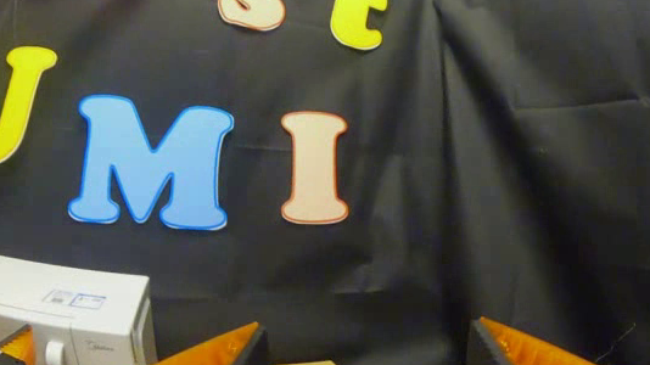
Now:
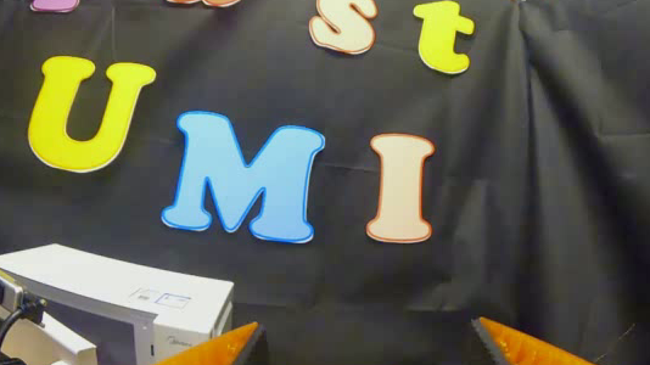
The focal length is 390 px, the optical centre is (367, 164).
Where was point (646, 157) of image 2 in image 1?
[566, 130]
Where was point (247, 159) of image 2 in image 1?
[153, 144]
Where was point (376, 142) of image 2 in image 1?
[287, 121]
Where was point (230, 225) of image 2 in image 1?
[140, 215]
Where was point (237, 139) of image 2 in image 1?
[142, 123]
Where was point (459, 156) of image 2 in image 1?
[372, 132]
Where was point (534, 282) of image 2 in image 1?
[457, 259]
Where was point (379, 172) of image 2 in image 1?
[291, 152]
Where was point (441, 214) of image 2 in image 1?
[357, 193]
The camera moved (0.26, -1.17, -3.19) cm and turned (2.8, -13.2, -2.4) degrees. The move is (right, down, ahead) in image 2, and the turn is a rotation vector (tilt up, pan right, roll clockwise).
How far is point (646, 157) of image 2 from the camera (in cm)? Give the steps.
Same point in image 1: (566, 130)
Lens distortion: too large to triangulate
Depth by eye ~ 70.3 cm
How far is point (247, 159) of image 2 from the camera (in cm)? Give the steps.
Same point in image 1: (153, 144)
Lens distortion: too large to triangulate
Depth by eye ~ 86.2 cm
